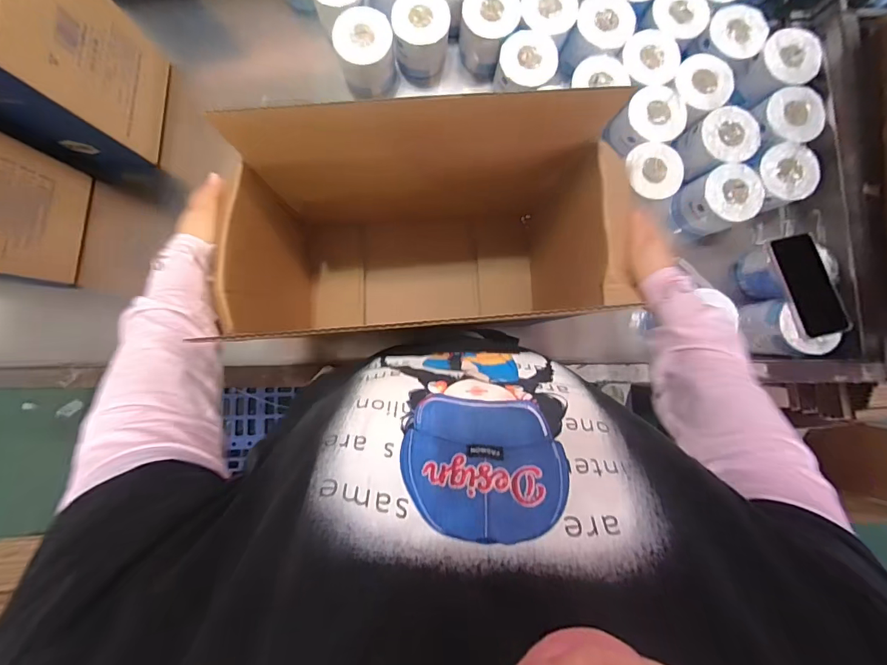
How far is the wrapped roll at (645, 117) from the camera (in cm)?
79.4
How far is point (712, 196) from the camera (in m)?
0.764
